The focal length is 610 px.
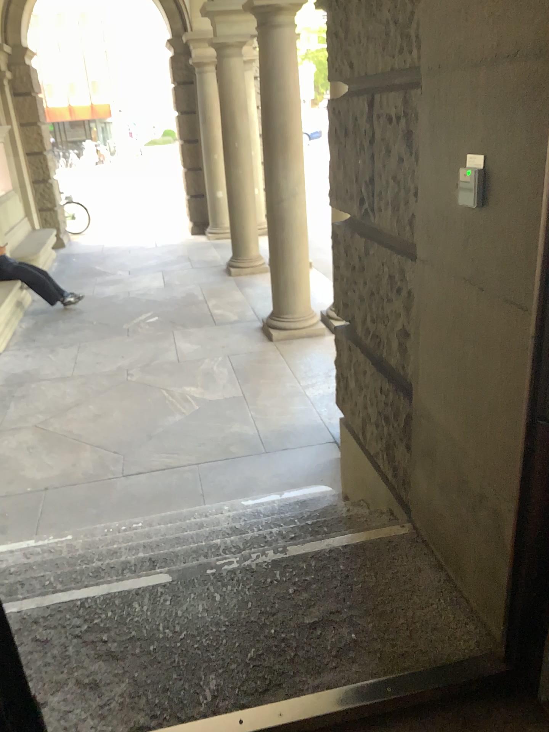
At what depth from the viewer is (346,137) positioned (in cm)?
230

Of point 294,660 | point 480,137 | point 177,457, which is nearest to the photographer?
point 480,137

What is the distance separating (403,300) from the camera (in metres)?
2.12

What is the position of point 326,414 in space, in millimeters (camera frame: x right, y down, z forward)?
(402, 432, 4668)

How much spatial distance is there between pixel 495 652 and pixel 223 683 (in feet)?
2.37

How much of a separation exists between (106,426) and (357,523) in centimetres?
288

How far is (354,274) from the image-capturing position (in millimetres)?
2506

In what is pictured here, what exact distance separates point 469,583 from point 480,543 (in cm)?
19

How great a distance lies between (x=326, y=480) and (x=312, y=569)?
1.84 metres

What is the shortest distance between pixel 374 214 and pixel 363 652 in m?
1.47

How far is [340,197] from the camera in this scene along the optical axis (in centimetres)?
244

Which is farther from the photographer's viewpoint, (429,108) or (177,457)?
(177,457)

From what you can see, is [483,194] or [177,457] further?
[177,457]

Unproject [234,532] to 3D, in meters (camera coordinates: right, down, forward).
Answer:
(-0.16, 0.74, 2.61)

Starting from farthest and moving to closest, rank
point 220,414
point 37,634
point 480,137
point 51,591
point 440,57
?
1. point 220,414
2. point 51,591
3. point 37,634
4. point 440,57
5. point 480,137

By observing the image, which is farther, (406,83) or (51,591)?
(51,591)

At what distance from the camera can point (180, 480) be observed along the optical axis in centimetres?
397

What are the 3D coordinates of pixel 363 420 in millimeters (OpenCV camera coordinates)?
(401, 278, 2732)

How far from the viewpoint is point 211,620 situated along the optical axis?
182cm

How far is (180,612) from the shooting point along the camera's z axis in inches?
73.3

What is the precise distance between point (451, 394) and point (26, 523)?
113 inches

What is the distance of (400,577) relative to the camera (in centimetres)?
193

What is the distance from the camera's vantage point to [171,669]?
1673 mm
